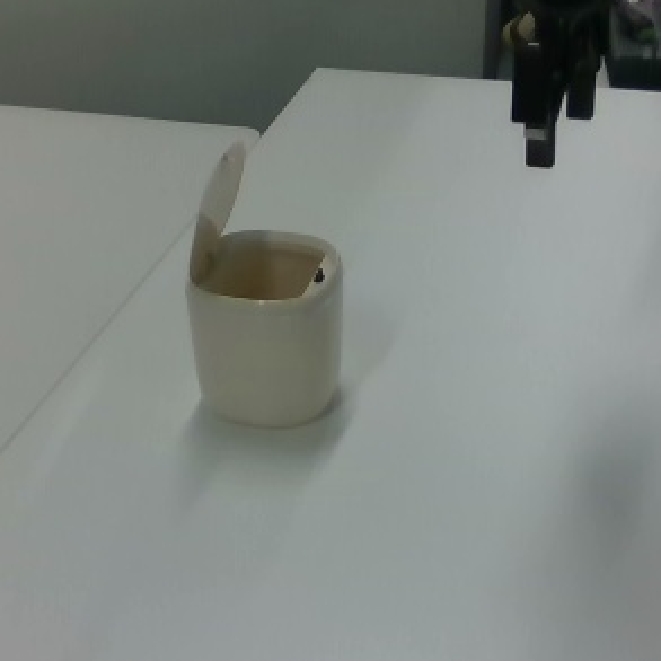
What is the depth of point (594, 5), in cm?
100.3
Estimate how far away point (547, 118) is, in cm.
102.2
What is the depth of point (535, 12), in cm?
101.4
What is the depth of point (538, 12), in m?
1.013
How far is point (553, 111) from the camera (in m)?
1.034
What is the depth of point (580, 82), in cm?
111.4
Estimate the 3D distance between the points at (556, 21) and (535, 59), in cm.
3.6
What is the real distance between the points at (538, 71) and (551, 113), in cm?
4.3
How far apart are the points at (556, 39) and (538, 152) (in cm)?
8.5
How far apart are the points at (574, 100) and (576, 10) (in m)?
0.131
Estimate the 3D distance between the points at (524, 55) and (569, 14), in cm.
4.5
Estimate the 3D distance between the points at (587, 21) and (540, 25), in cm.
6.3
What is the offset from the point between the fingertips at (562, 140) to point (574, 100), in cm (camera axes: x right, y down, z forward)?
1.4, -3.8, 2.2
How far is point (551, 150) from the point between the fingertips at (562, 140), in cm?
5.3
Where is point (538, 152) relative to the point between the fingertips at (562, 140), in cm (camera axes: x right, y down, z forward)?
-3.0, 1.9, -4.7
